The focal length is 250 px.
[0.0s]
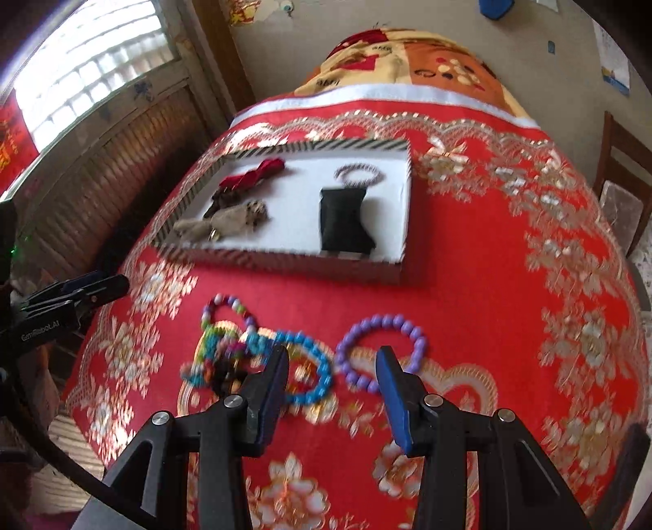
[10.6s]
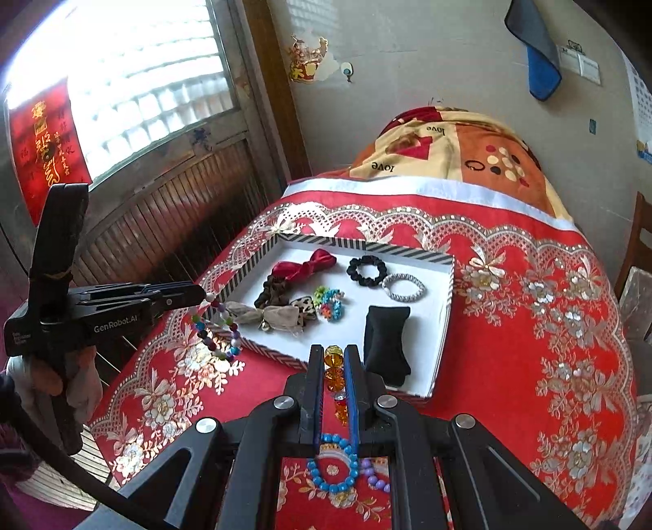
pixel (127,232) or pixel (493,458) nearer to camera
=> Pixel (493,458)
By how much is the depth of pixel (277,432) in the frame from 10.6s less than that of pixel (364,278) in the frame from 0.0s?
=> 159 mm
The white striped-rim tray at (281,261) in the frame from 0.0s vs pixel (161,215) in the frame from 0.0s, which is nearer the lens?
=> The white striped-rim tray at (281,261) in the frame from 0.0s
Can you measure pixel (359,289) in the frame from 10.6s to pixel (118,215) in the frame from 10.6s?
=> 521 mm
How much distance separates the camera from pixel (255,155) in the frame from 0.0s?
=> 383 mm
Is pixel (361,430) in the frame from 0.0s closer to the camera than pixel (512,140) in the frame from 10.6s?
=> Yes
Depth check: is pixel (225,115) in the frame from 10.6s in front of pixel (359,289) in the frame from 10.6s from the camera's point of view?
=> No
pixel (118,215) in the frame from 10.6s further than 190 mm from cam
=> Yes
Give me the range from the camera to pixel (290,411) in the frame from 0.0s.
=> 181 mm
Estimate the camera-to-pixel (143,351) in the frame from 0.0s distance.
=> 238 mm
